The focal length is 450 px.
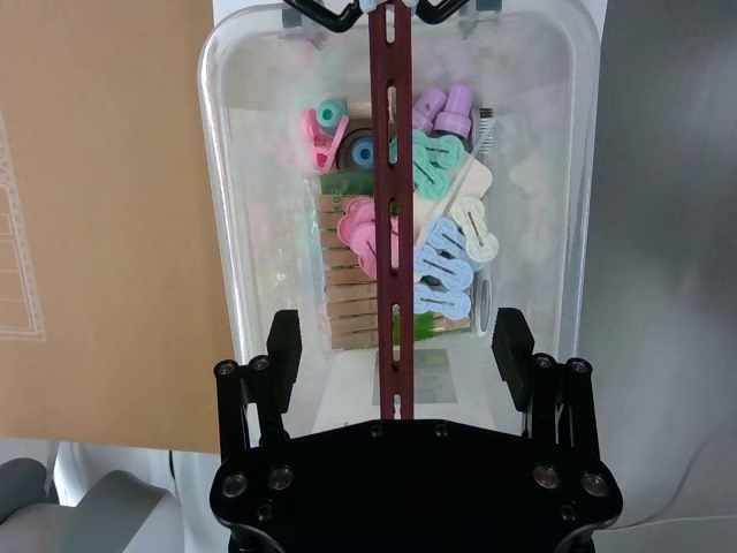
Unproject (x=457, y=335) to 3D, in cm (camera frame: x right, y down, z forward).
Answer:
(8.2, 5.2, 40.5)

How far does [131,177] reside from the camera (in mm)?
442

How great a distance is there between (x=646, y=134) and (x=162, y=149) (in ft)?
2.957

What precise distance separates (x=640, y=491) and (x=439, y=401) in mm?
1087

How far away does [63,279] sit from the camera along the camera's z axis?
479 mm

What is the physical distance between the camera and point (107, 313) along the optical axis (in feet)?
1.595

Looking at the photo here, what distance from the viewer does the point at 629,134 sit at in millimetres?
897

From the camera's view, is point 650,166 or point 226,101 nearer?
point 226,101

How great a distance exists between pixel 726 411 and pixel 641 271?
1.317ft

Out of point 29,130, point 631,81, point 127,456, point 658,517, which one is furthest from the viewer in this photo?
point 658,517

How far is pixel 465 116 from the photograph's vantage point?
14.03 inches

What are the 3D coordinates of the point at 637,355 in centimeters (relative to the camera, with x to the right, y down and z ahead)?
(61.5, 17.7, 101.5)

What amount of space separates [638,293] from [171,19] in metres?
0.999

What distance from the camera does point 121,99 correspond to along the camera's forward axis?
0.419 m

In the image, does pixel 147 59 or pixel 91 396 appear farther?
pixel 91 396

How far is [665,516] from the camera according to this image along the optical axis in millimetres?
1113

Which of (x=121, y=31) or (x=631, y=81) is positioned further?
(x=631, y=81)

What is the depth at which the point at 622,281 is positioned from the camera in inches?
38.43

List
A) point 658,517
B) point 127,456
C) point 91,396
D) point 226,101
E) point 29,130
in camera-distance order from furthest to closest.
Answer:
point 658,517, point 127,456, point 91,396, point 29,130, point 226,101

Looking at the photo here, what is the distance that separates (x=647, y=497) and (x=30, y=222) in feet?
4.477

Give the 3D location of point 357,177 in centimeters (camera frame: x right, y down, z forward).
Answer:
(-0.7, -8.2, 37.1)

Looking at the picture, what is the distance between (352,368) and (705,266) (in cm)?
92.8

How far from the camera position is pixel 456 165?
0.361m
